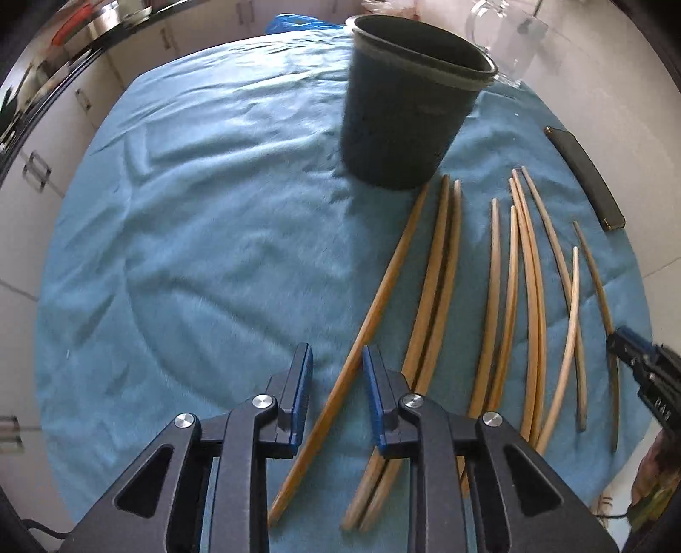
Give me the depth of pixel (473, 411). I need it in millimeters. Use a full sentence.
From where the picture was taken, pixel (473, 411) is about 122 millimeters away.
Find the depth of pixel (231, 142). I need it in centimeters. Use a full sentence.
From where the picture was taken, pixel (231, 142) is about 17.9 centimeters away.
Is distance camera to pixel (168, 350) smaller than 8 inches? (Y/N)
Y.
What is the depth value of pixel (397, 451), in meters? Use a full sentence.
Pixel (397, 451) has a depth from the camera of 0.065 meters.
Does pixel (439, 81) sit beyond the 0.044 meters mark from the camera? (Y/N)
Y.
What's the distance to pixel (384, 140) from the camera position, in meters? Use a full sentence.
The camera sees pixel (384, 140) at a depth of 0.131 meters.
